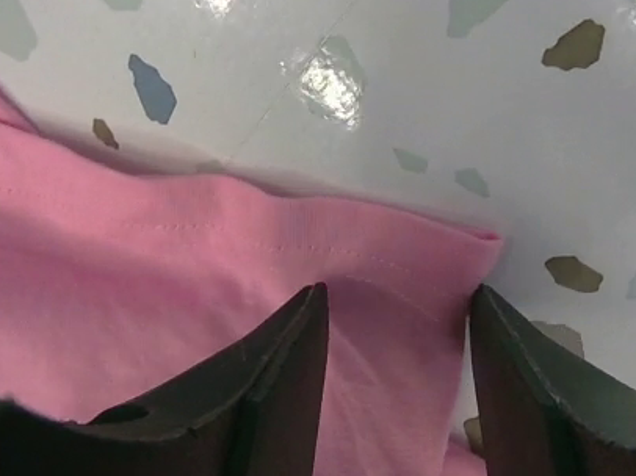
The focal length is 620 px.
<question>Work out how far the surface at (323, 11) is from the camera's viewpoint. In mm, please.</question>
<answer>124 millimeters</answer>
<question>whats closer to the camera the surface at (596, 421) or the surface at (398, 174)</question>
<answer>The surface at (596, 421)</answer>
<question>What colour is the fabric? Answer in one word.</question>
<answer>Pink</answer>
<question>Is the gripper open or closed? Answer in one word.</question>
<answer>Open</answer>
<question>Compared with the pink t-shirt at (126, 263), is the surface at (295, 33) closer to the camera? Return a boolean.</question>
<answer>True</answer>
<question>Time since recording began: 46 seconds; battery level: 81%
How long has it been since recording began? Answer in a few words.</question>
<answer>46 seconds</answer>
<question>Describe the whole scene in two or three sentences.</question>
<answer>A piece of pink fabric with a stitched hem lies on a shiny, pale surface speckled with grey, blue-grey and brown patches. Two dark gripper fingers reach in from the bottom of the view, spread apart over the fabric. Bright light reflects off the surface near the top.</answer>
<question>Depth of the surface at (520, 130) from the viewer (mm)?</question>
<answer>124 millimeters</answer>
